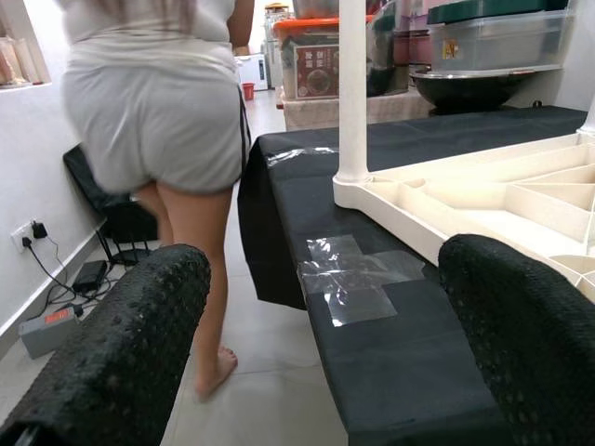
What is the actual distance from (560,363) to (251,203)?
954mm

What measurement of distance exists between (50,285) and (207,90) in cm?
129.9

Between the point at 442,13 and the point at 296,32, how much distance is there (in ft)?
1.632

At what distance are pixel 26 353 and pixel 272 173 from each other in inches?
47.20

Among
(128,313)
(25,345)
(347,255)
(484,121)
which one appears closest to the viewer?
(128,313)

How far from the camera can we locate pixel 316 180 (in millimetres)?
627

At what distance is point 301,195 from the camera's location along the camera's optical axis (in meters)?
0.572

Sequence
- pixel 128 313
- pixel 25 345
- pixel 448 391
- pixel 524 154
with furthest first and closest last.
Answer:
pixel 25 345 > pixel 524 154 > pixel 448 391 > pixel 128 313

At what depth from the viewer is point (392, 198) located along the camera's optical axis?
49.3cm

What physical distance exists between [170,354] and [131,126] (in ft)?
2.390

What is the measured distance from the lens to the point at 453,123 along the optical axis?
908 millimetres

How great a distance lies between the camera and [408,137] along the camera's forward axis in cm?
82.2

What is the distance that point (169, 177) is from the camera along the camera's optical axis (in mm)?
765

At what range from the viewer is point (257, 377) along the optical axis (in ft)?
3.772

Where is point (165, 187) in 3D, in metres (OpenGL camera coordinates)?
(-0.275, 0.066, -0.787)

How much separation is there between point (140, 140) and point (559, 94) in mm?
1069

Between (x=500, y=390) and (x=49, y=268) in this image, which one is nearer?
(x=500, y=390)

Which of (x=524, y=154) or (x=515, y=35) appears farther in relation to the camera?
(x=515, y=35)

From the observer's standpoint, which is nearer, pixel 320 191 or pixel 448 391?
pixel 448 391

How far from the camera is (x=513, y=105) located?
1.175m

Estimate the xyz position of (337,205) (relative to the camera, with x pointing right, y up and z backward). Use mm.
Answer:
(53, 19, -529)

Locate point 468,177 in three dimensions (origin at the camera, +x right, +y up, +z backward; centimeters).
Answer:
(22.7, 5.7, -50.9)

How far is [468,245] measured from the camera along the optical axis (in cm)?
9.0
